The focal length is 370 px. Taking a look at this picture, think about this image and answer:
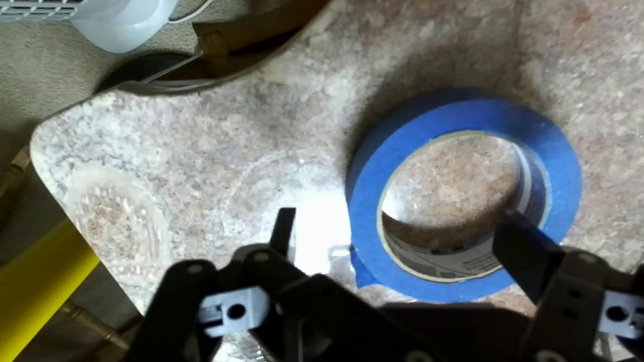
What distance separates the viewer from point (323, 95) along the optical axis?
17.9cm

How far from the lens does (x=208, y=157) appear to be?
0.19 metres

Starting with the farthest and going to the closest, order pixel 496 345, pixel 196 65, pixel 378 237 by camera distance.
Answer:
1. pixel 196 65
2. pixel 378 237
3. pixel 496 345

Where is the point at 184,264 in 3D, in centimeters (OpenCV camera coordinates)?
(-4.1, 2.4, 10.8)

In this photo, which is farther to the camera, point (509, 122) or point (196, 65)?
point (196, 65)

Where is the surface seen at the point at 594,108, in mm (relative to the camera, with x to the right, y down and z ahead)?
(133, -36, 182)

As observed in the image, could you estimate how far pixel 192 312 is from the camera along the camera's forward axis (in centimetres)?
9.0

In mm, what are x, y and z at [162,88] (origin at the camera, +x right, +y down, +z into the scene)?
(-81, -47, 183)

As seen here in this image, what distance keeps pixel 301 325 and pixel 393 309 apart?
24 mm

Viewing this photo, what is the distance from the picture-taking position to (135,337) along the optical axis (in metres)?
0.08

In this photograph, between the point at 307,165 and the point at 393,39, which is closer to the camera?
the point at 393,39

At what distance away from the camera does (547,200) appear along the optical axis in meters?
0.17

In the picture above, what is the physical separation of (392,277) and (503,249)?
57 millimetres

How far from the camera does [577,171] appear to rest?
0.17 m

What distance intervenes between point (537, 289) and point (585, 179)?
103mm

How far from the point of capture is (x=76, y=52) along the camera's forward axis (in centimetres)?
73.1

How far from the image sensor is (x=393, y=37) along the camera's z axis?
0.17 meters

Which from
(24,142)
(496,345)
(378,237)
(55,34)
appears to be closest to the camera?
(496,345)

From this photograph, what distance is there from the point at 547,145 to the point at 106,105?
0.20 meters

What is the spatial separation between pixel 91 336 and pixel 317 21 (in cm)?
111.4

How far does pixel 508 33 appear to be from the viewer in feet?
0.55

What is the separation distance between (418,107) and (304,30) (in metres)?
0.06
